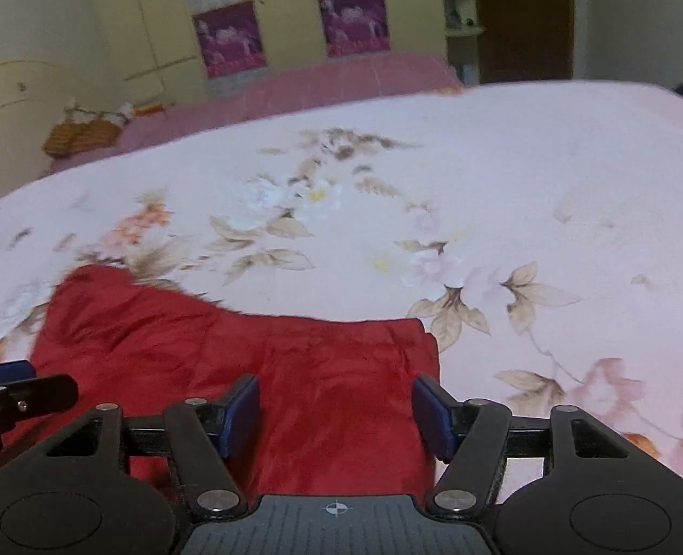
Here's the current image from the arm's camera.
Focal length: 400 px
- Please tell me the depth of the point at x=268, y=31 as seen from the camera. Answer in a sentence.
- The depth is 200.5cm.
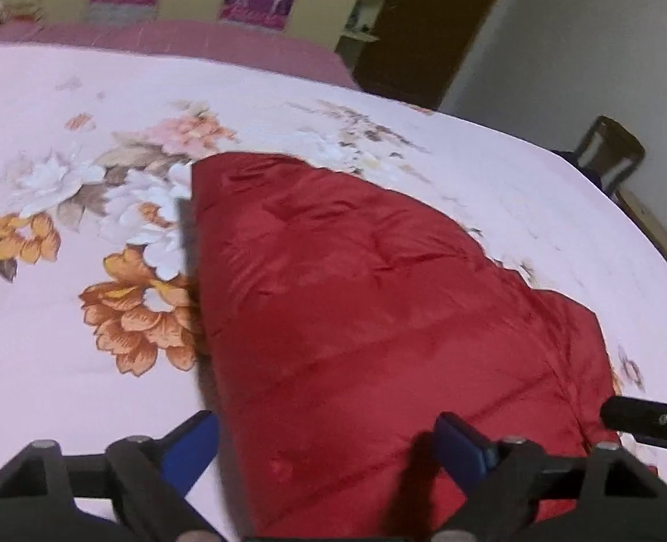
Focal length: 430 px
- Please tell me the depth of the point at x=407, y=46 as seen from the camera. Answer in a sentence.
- The depth is 286.7cm.
